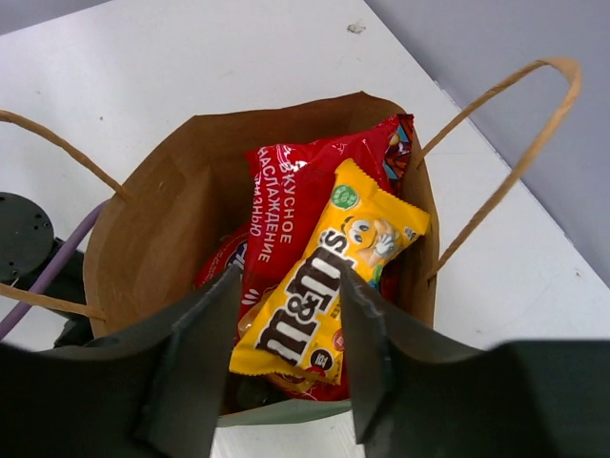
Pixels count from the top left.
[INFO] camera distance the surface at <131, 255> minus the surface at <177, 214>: -0.038 m.
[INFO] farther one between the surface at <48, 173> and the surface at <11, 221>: The surface at <48, 173>.
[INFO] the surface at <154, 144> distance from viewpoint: 0.542 m.
